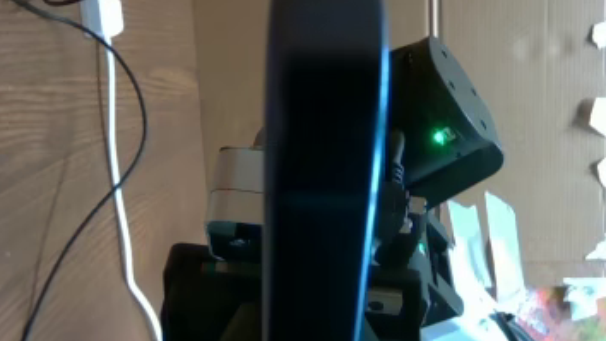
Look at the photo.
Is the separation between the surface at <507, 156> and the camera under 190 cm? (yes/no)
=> Yes.
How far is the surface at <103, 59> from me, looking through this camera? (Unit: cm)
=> Looks like 64.7 cm.
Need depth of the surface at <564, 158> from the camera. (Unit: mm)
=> I'd say 1030 mm.
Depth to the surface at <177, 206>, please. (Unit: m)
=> The surface at <177, 206> sits about 0.909 m away.
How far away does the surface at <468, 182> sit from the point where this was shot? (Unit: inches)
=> It's about 10.6 in away.
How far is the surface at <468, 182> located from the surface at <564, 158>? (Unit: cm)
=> That's roughly 85.7 cm.
